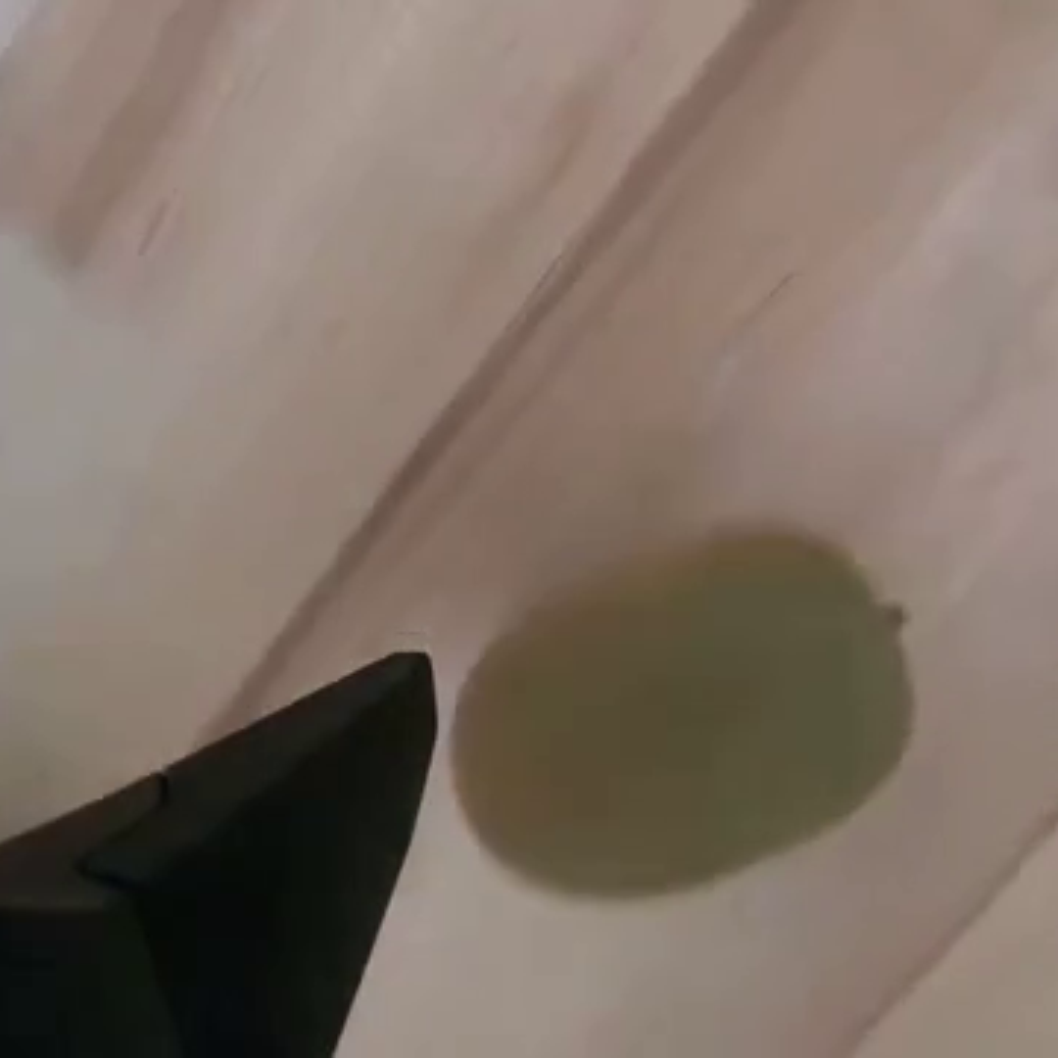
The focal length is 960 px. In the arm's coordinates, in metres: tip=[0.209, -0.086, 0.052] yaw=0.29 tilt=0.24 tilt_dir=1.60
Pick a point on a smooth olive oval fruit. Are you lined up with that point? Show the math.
Smooth olive oval fruit: at (683, 709)
Going straight down, the gripper lands at: (709, 603)
Gap right in the image: about -0.005 m
Gap up in the image: about -0.020 m
Image right, in the arm's axes = (cos(yaw), sin(yaw)) = (cos(0.29), sin(0.29)) = (0.958, 0.286)
Image up, in the arm's axes = (-sin(yaw), cos(yaw)) = (-0.286, 0.958)
Move = gap right * image right + gap up * image up = -0.005 * (0.958, 0.286) + (-0.020) * (-0.286, 0.958) = (0.001, -0.021) m
Target = tip + move = (0.209, -0.086) + (0.001, -0.021) = (0.210, -0.107) m
Length of the move = sqrt(0.001^2 + (-0.021)^2) = 0.021 m
Lined up (within 0.02 m)? 0.021 >= 0.02, so no
